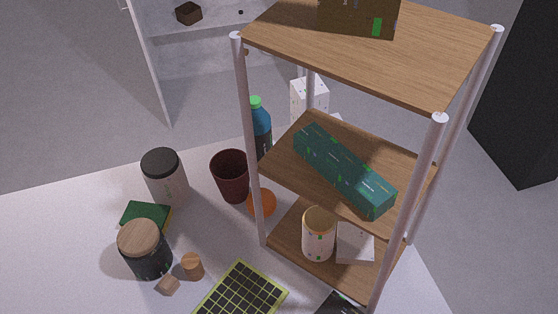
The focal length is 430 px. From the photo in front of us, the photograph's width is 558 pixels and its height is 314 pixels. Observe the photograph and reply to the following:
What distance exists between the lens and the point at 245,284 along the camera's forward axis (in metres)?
0.851

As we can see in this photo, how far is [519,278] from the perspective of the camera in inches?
62.12

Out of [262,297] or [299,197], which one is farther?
[299,197]

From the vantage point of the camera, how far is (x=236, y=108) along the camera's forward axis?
2.208m

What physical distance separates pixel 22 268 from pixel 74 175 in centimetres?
113.6

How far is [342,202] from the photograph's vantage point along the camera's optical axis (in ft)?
2.194

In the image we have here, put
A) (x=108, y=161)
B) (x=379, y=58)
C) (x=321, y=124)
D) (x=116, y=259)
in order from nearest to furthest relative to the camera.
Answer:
(x=379, y=58), (x=321, y=124), (x=116, y=259), (x=108, y=161)

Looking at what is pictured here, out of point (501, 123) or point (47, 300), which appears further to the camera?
point (501, 123)

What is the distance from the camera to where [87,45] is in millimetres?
2610

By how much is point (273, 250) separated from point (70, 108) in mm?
1786

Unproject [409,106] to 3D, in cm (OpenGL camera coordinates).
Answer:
(13.2, 5.1, -43.2)

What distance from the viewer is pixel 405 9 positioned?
1.773 feet

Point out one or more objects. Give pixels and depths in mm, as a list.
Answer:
- cylinder (192, 266): 833 mm
- jar (144, 248): 797 mm
- box (354, 245): 878 mm

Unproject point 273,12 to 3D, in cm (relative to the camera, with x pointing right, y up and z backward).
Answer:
(-0.8, 18.5, -54.6)

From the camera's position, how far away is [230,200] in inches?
38.58

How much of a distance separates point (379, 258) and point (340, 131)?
30.1 centimetres

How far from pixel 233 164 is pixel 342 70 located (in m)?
0.559

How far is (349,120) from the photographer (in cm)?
212.6
